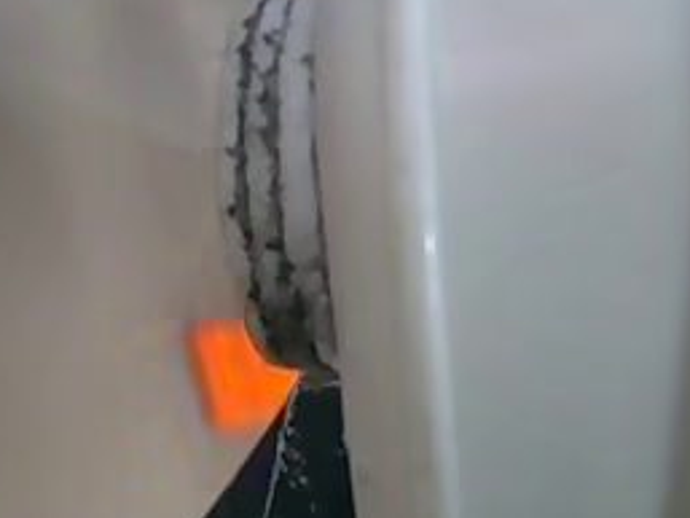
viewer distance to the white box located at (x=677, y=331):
2.2 inches
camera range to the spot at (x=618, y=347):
2.2 inches
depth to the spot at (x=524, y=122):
2.2 inches
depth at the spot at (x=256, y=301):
2.6 inches
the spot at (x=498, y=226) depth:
2.2 inches
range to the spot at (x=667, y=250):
2.2 inches
